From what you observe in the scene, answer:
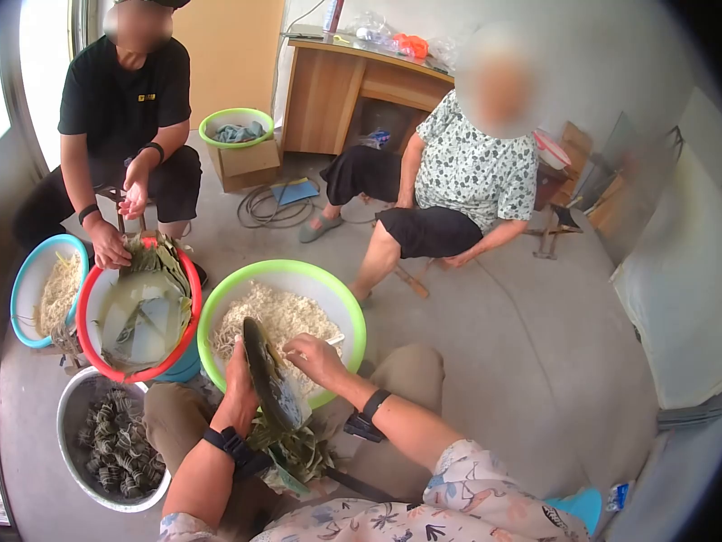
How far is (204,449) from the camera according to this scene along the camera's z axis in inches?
11.28

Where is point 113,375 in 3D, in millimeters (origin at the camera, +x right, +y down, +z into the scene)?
(-549, 235, 398)

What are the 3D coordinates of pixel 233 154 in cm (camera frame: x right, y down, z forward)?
(-56.5, -53.2, 108.1)

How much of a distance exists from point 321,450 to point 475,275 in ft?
3.780

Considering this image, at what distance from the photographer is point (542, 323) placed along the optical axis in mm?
1315

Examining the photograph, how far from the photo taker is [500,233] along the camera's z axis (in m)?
0.882

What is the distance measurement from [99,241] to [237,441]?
637 millimetres

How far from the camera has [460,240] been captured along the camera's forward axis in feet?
2.917

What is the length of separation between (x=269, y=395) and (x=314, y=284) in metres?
0.361

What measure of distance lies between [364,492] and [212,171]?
1.569 metres

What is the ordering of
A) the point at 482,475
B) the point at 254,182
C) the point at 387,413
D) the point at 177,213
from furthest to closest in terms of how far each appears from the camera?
the point at 254,182 → the point at 177,213 → the point at 387,413 → the point at 482,475

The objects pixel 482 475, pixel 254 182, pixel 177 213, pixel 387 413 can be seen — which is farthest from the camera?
pixel 254 182

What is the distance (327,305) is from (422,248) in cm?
33.7

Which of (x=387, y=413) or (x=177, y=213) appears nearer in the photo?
(x=387, y=413)

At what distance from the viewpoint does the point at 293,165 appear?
1399 millimetres

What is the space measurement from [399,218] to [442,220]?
0.535ft

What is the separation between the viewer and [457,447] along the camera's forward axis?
32.1 cm

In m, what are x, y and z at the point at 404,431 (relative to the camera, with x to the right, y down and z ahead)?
(0.071, 0.244, 0.370)

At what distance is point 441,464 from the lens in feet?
1.053

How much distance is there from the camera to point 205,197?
1.247 metres

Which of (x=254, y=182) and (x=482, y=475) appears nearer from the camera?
(x=482, y=475)

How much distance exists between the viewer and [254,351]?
429 millimetres
